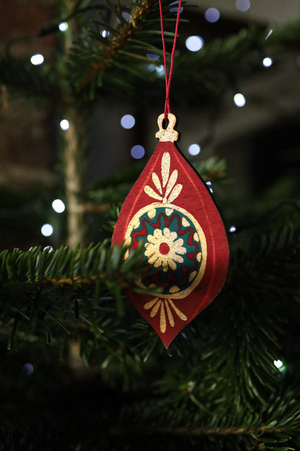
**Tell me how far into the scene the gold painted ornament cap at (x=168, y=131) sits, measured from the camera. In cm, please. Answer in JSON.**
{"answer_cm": 22.1}

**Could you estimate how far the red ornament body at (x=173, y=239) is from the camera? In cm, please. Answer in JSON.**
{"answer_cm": 21.1}

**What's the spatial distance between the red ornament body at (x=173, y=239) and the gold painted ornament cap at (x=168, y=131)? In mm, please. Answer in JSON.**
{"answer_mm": 42}

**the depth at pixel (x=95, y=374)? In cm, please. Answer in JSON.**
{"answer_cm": 31.3}

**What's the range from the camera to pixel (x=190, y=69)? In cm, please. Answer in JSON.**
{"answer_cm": 31.5}

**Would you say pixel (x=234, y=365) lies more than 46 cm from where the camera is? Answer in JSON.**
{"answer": false}

